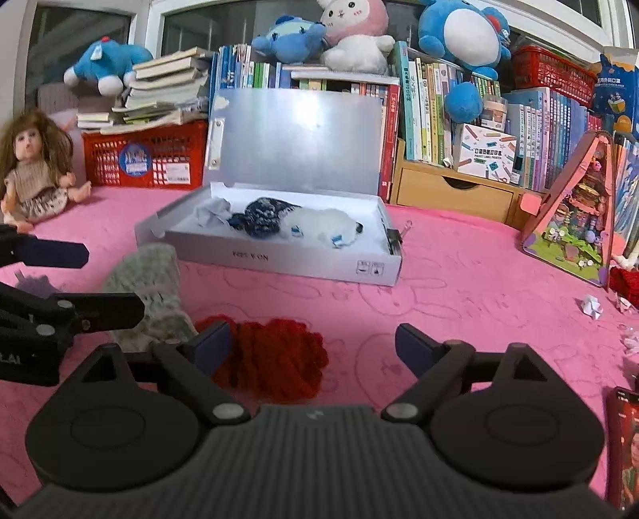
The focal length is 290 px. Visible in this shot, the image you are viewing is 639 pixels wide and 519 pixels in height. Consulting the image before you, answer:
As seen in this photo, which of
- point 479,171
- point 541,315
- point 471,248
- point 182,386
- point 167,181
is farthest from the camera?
point 167,181

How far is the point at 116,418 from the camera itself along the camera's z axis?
0.045 meters

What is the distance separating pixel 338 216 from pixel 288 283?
120mm

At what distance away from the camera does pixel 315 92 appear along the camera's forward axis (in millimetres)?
497

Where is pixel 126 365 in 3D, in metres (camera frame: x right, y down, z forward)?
(-0.055, 0.033, 0.069)

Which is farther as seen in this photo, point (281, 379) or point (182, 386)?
point (281, 379)

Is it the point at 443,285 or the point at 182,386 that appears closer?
the point at 182,386

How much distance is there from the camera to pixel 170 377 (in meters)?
0.069

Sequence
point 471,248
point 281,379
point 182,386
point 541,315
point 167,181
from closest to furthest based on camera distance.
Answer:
point 182,386, point 281,379, point 541,315, point 471,248, point 167,181

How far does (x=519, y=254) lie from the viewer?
415 mm

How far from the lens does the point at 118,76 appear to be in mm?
473

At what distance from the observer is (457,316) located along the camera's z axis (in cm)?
26.4

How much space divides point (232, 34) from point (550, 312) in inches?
39.83

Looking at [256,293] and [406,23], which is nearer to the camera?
[256,293]

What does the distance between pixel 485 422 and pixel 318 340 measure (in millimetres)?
128

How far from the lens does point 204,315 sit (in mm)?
237

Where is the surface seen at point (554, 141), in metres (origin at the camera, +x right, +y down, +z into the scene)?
(0.513, -0.241, 0.450)

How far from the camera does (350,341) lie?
22.7 centimetres

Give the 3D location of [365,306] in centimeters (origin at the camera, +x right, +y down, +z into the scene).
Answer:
(4.5, 4.8, 27.0)

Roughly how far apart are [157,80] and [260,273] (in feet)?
1.633

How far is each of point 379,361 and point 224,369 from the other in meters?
0.113

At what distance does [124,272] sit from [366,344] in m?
0.189

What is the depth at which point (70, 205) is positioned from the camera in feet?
1.507
